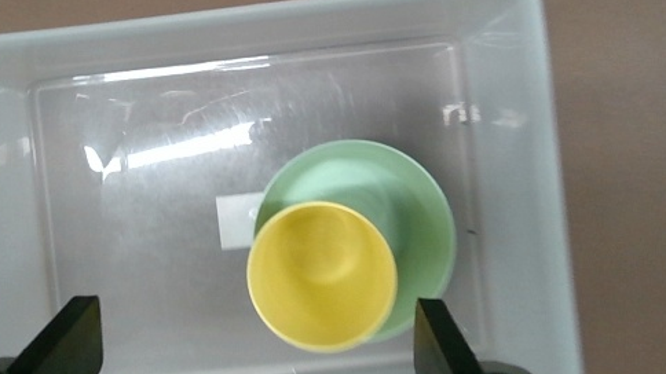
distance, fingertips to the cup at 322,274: 16.9 cm
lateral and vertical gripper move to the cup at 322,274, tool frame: 2.9 cm right; 4.1 cm down
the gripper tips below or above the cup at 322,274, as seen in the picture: below
